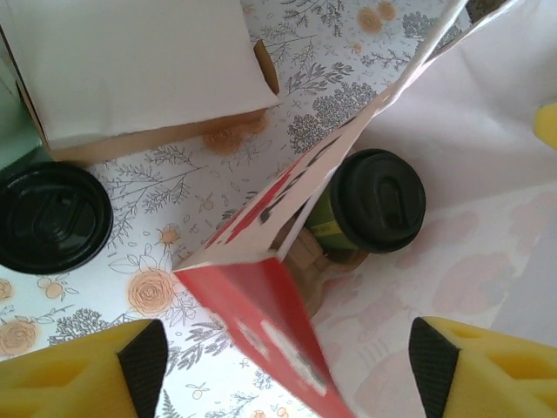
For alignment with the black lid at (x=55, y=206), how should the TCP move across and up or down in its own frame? Left: 191 mm, down: 48 mm.
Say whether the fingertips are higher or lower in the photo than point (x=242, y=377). Higher.
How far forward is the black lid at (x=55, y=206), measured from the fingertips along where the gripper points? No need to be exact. 182 mm.
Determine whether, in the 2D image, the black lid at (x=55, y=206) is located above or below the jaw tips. Above.
